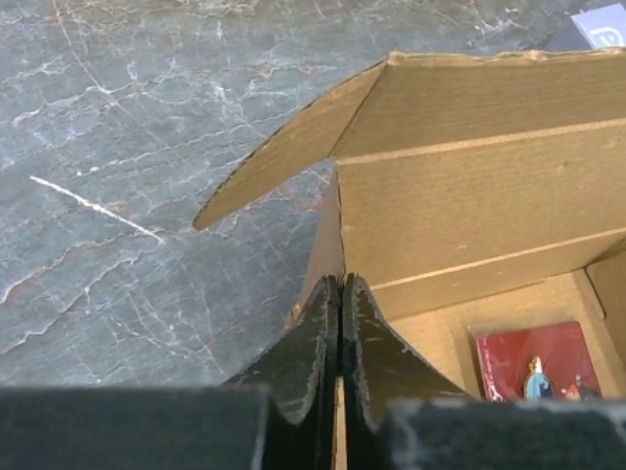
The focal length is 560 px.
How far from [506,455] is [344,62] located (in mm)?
315

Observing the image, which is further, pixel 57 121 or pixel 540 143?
pixel 57 121

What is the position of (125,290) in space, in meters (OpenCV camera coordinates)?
(-0.085, 0.025, 0.258)

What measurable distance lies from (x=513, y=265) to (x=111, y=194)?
192 millimetres

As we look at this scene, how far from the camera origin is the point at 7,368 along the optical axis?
23.9 centimetres

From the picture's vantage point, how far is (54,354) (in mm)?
244

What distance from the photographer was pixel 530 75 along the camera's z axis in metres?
0.121

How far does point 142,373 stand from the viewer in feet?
0.810

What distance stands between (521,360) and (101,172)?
0.225m

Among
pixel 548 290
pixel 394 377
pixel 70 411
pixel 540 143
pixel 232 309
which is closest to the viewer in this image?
pixel 70 411

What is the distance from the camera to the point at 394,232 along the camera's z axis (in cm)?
18.1

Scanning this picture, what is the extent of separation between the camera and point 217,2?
0.323 m

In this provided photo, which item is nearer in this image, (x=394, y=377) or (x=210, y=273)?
(x=394, y=377)

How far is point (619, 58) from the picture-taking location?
123mm

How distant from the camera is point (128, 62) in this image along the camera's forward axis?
299 mm

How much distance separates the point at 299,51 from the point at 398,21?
0.071 m

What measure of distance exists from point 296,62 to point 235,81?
3.8 centimetres

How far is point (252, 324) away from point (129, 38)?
0.170m

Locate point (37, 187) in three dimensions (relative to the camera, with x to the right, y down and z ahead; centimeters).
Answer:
(-12.9, -2.2, 26.7)

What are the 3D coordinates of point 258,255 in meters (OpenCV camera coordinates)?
(-0.026, 0.010, 0.274)

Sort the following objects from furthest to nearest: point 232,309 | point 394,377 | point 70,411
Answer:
1. point 232,309
2. point 394,377
3. point 70,411

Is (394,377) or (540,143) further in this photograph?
(540,143)

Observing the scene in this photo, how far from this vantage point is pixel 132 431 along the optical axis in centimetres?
3.3
